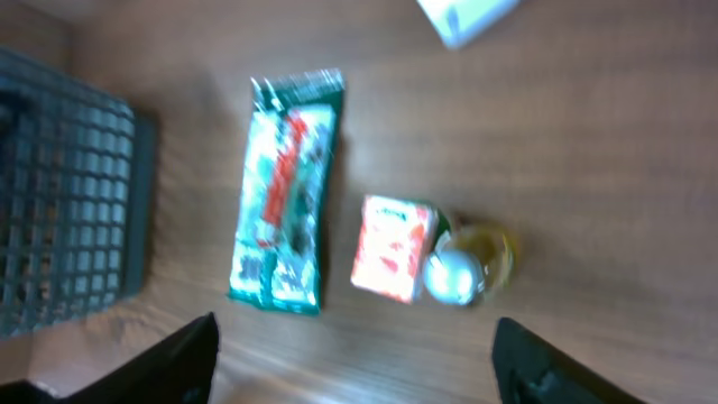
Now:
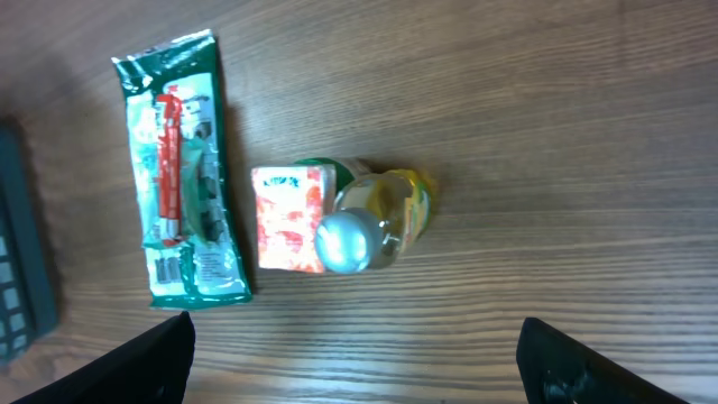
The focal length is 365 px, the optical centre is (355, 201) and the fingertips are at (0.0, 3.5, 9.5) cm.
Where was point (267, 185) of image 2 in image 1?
[378, 214]
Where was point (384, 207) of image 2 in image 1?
[485, 255]
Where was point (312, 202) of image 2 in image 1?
[414, 237]
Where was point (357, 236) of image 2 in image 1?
[464, 274]
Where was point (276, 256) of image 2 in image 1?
[370, 277]
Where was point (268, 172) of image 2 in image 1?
[381, 202]
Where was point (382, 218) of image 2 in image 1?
[483, 264]
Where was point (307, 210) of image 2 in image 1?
[409, 243]
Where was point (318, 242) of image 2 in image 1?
[428, 271]
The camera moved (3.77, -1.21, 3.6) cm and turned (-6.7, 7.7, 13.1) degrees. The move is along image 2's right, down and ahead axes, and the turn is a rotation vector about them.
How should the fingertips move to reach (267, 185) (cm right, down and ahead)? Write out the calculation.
Match in image 1: (378, 214)
Lens distortion: small
With the camera's turn undone = (378, 214) rotated by (6.7, -7.7, -13.1) degrees = (327, 172)
Parallax in x = 327 − 267 = 60 px
Pixels from centre = 327 − 355 = -28 px
Depth = (focal length × move right − pixels from centre × move ahead) ÷ parallax = (365 × 3.77 − (-28) × 3.6) ÷ 60 = (1376.05 − (-100.8)) ÷ 60 = 1476.85 ÷ 60 = 24.6 cm
Right of the camera = (x − centre x) × depth ÷ focal length = (267 − 355) × 24.6 ÷ 365 = -5.9 cm
Down from the camera = (y − centre y) × depth ÷ focal length = (185 − 201) × 24.6 ÷ 365 = -1.1 cm
Offset = (right, down, depth) − fingertips = (-5.9, -1.1, 24.6) − (0.0, 3.5, 9.5) = (-5.9, -4.6, 15.1) cm
Would closing now pinch that exact spot? no
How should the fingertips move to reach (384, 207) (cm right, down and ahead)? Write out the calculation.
Match in image 1: (485, 255)
Lens distortion: small
With the camera's turn undone = (485, 255) rotated by (6.7, -7.7, -13.1) degrees = (435, 187)
Parallax in x = 435 − 384 = 51 px
Pixels from centre = 435 − 355 = 80 px
Depth = (focal length × move right − pixels from centre × move ahead) ÷ parallax = (365 × 3.77 − 80 × 3.6) ÷ 51 = (1376.05 − 288) ÷ 51 = 1088.05 ÷ 51 = 21.3 cm
Right of the camera = (x − centre x) × depth ÷ focal length = (384 − 355) × 21.3 ÷ 365 = 1.7 cm
Down from the camera = (y − centre y) × depth ÷ focal length = (207 − 201) × 21.3 ÷ 365 = 0.4 cm
Offset = (right, down, depth) − fingertips = (1.7, 0.4, 21.3) − (0.0, 3.5, 9.5) = (1.7, -3.1, 11.8) cm
Would closing now pinch that exact spot? no
